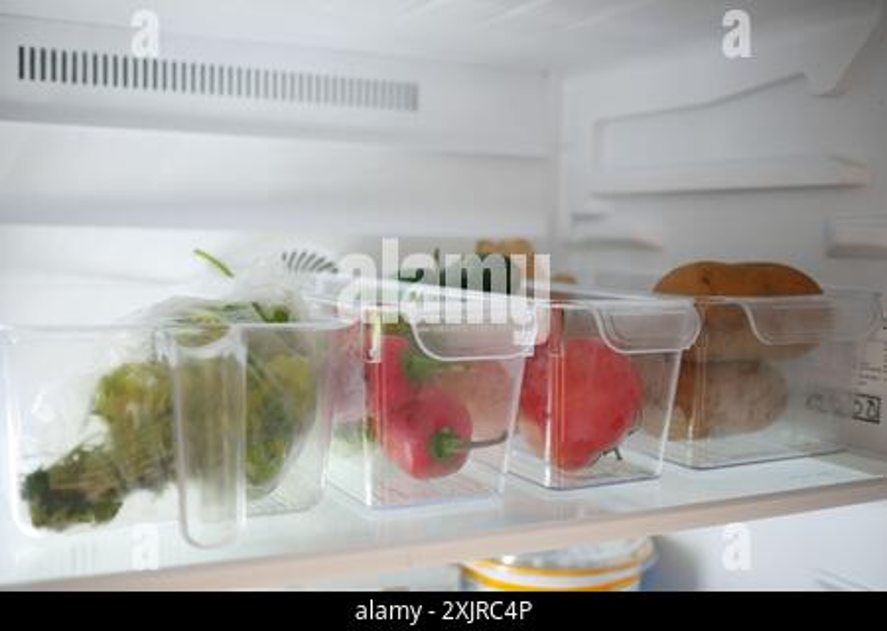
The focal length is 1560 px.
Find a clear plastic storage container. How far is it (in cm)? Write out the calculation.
Position in the image: (426, 393)
Edges: (397, 505), (456, 290)
Apparent size = √((456 - 397)² + (505 - 290)²) = 223 px
Actual size ≈ 13.2 cm
Depth = focal length · actual size / apparent size = 1560 · 13.2 / 223 = 92.3 cm
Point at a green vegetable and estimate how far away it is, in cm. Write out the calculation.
Position in the image: (152, 419)
Edges: (28, 505), (304, 350)
Apparent size = √((304 - 28)² + (505 - 350)²) = 317 px
Actual size ≈ 17.4 cm
Depth = focal length · actual size / apparent size = 1560 · 17.4 / 317 = 85.6 cm
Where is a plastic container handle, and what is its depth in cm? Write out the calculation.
Position in the image: (209, 432)
Edges: (204, 330), (213, 547)
Apparent size = √((213 - 204)² + (547 - 330)²) = 217 px
Actual size ≈ 11.8 cm
Depth = focal length · actual size / apparent size = 1560 · 11.8 / 217 = 84.8 cm
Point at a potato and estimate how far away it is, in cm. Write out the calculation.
Position in the image: (732, 314)
Edges: (655, 290), (824, 322)
Apparent size = √((824 - 655)² + (322 - 290)²) = 172 px
Actual size ≈ 11.2 cm
Depth = focal length · actual size / apparent size = 1560 · 11.2 / 172 = 101.6 cm
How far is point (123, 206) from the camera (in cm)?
113.5
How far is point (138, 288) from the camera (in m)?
1.128
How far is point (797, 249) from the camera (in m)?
1.116
